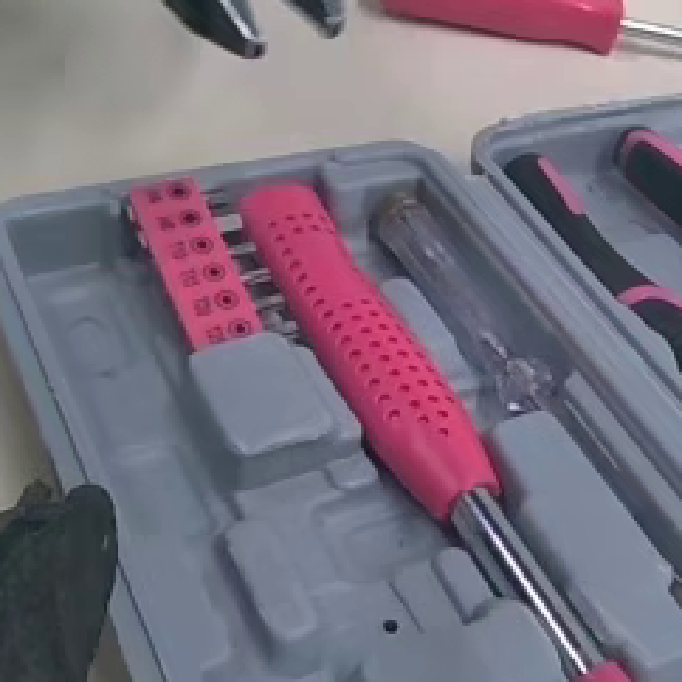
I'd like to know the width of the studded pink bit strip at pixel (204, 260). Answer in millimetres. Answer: Best guess: 17 millimetres.
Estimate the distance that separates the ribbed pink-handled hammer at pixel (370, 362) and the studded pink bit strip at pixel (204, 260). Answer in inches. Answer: It's about 1.9 inches.
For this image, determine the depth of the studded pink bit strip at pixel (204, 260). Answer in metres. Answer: The camera is 0.249 metres from the studded pink bit strip at pixel (204, 260).
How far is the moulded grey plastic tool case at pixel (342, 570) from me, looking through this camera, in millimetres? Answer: Roughly 203 millimetres from the viewpoint.
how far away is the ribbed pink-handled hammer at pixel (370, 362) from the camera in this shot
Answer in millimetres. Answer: I'd say 232 millimetres.
